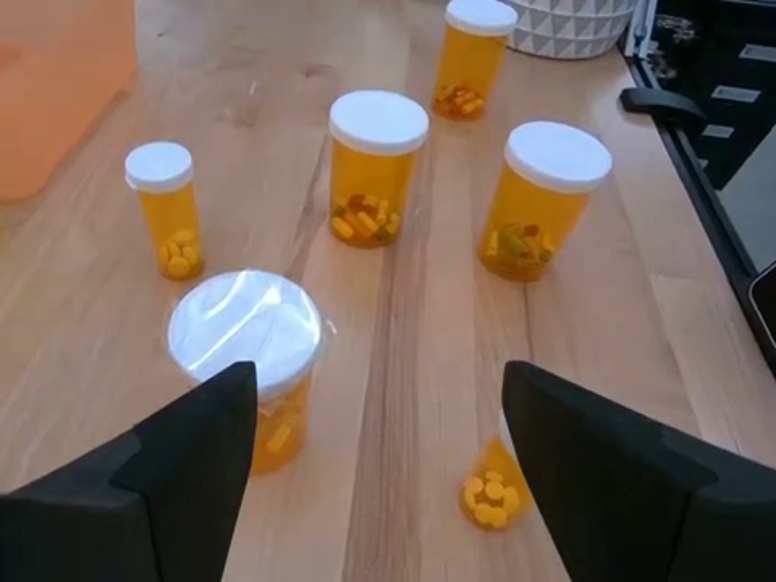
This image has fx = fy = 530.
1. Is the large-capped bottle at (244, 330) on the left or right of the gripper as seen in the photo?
left
